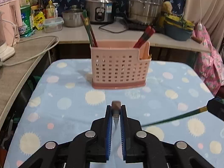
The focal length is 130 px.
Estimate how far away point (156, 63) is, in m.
0.587
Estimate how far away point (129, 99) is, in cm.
39.7
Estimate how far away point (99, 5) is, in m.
0.838
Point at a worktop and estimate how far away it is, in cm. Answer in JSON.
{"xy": [65, 107], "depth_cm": 34.9}
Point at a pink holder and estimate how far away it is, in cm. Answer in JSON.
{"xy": [119, 69], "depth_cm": 39.3}
